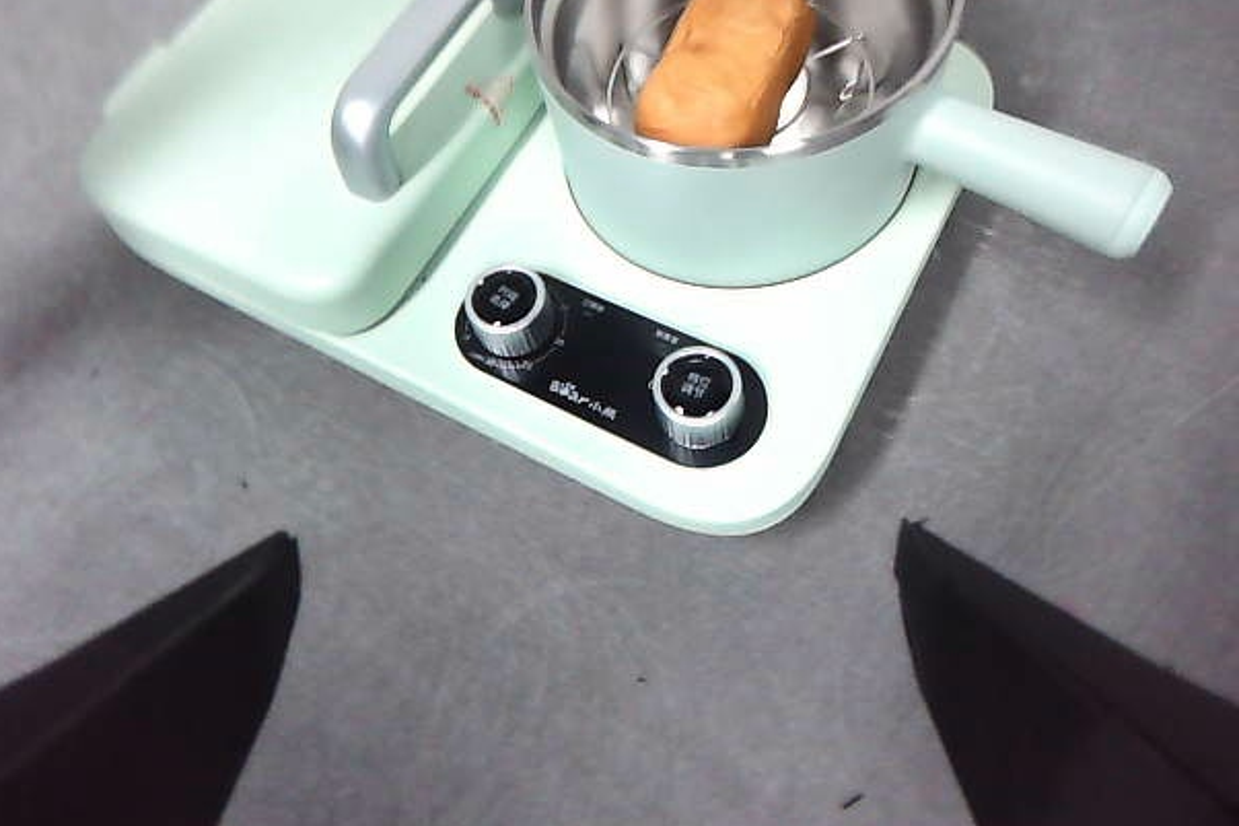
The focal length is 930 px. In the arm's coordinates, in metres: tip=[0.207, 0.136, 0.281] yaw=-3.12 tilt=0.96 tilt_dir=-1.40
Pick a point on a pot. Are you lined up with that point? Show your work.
Pot: at (748, 215)
Spot straight below the gripper: (734, 805)
Offset right in the image ≈ 0.025 m
Offset up in the image ≈ 0.179 m
Image right, in the arm's axes = (cos(yaw), sin(yaw)) = (cos(-3.12), sin(-3.12)) = (-1.000, -0.022)
Image up, in the arm's axes = (-sin(yaw), cos(yaw)) = (0.022, -1.000)
Move = offset right · image right + offset up · image up = 0.025 · (-1.000, -0.022) + 0.179 · (0.022, -1.000) = (-0.021, -0.180) m
Target = tip + move = (0.207, 0.136) + (-0.021, -0.180) = (0.186, -0.044) m
Distance to move = √((-0.021)² + (-0.180)²) = 0.181 m
Lined up (within 0.02 m)? 0.181 ≥ 0.02, so no
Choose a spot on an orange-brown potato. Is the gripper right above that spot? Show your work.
Orange-brown potato: at (725, 54)
Spot straight below the gripper: (734, 805)
Offset right in the image ≈ 0.023 m
Offset up in the image ≈ 0.220 m
Image right, in the arm's axes = (cos(yaw), sin(yaw)) = (cos(-3.12), sin(-3.12)) = (-1.000, -0.022)
Image up, in the arm's axes = (-sin(yaw), cos(yaw)) = (0.022, -1.000)
Move = offset right · image right + offset up · image up = 0.023 · (-1.000, -0.022) + 0.220 · (0.022, -1.000) = (-0.018, -0.221) m
Target = tip + move = (0.207, 0.136) + (-0.018, -0.221) = (0.189, -0.085) m
Distance to move = √((-0.018)² + (-0.221)²) = 0.222 m
Lined up (within 0.02 m)? 0.222 ≥ 0.02, so no
